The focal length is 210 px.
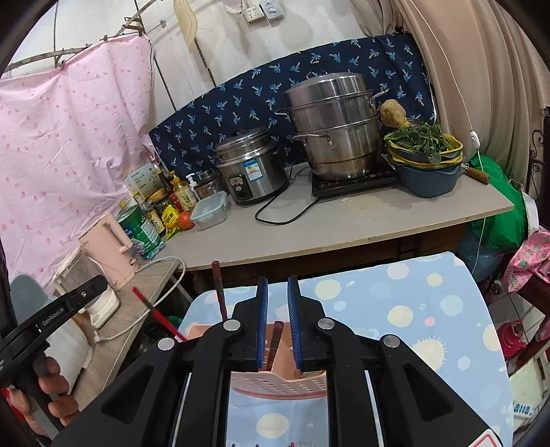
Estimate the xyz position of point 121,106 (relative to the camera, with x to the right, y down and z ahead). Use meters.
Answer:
(-0.782, -0.630, 0.722)

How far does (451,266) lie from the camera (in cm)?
32.6

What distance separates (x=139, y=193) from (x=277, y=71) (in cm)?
82.0

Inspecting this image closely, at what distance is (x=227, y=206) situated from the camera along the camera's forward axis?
0.908 m

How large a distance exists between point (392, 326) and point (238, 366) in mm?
335

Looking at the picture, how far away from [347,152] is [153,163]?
3.513 ft

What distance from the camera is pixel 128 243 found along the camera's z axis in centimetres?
60.7

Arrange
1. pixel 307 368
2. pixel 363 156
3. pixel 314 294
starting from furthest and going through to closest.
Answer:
pixel 363 156, pixel 314 294, pixel 307 368

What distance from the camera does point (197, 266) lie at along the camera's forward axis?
60.6cm

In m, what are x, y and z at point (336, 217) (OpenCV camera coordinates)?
(0.164, -0.038, 0.565)

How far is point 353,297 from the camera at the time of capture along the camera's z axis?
0.379 metres

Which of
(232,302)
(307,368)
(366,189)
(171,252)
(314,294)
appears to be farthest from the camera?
(171,252)

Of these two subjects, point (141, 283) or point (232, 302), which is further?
point (141, 283)

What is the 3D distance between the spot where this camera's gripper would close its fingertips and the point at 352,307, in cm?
29.2

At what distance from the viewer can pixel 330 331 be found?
68 millimetres

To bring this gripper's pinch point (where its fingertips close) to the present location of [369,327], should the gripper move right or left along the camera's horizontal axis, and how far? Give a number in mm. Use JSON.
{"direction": "right", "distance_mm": 158}

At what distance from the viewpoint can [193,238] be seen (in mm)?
771

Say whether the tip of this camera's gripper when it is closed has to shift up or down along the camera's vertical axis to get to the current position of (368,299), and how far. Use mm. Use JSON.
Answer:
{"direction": "down", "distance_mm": 92}

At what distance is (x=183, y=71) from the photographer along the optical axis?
0.839m

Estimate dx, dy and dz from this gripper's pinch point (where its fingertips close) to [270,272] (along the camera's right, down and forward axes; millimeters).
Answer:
(-19, 84, 484)

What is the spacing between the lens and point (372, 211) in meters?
0.531

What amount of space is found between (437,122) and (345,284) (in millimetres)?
796

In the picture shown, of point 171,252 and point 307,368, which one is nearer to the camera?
point 307,368

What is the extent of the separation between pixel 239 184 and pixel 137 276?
0.502 m

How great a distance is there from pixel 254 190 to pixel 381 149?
46.8cm

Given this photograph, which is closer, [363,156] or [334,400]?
[334,400]

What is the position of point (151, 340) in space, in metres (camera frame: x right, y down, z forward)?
(-0.422, 0.369, 0.559)
